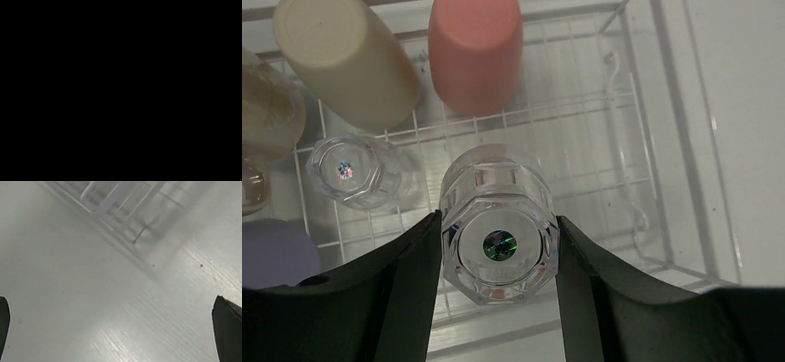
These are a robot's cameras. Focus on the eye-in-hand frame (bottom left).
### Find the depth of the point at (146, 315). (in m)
I'd say 0.46 meters.

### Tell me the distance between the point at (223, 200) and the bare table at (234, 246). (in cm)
Roughly 7 centimeters.

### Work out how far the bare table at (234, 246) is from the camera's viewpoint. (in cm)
It's roughly 43 centimeters from the lens.

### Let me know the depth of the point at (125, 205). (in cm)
That's 53 centimeters.

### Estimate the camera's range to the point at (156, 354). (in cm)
About 44 centimeters.

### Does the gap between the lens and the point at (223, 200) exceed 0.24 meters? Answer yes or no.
yes

